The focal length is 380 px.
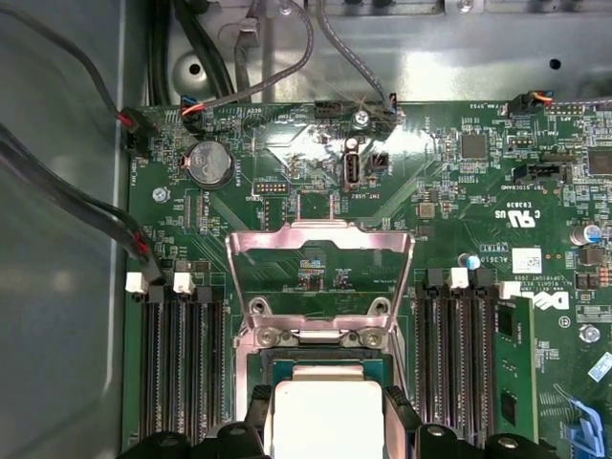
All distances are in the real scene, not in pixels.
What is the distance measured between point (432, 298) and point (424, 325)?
13mm

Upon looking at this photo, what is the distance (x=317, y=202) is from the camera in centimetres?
17.6

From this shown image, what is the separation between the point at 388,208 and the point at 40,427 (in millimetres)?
157

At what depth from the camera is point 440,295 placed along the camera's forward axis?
16.6cm

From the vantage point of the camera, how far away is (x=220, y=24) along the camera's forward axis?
0.200 meters

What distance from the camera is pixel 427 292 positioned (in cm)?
16.0

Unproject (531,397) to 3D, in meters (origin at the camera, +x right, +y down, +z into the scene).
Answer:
(0.082, 0.060, 0.137)

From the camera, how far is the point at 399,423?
118 mm

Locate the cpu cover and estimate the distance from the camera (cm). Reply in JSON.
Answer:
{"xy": [321, 232], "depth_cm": 12.0}

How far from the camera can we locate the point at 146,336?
171mm

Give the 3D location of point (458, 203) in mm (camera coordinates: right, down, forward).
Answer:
(70, -14, 174)

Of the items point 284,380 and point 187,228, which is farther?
point 187,228

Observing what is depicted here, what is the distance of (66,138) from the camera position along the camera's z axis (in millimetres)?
139

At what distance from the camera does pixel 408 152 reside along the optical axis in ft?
0.579

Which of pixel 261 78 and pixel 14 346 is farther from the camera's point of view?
pixel 261 78

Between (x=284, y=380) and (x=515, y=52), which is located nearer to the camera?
(x=284, y=380)

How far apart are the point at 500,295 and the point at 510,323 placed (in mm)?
11

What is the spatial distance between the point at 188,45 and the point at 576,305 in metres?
0.230
